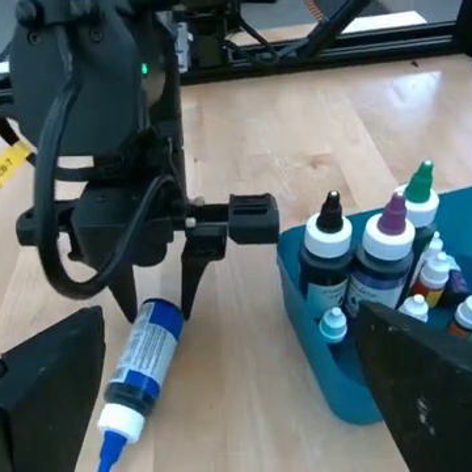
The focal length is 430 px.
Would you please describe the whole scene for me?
A black robot arm is reaching down over a light wooden table, with its gripper at a bottle that has a blue tip. To the right, a container holds several bottles with differently coloured tips. Dark gripper fingers show at the lower left and right edges of the photo.
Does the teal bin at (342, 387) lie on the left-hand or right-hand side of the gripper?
right
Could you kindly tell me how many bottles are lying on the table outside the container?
There is one bottle lying on the table outside the container.
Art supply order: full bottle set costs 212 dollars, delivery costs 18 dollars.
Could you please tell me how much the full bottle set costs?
The full bottle set costs 212 dollars.
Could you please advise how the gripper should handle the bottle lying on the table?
Grip it gently around the middle of its body, so that it isn't squeezed hard enough to leak.
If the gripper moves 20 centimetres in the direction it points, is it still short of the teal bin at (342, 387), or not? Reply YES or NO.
NO
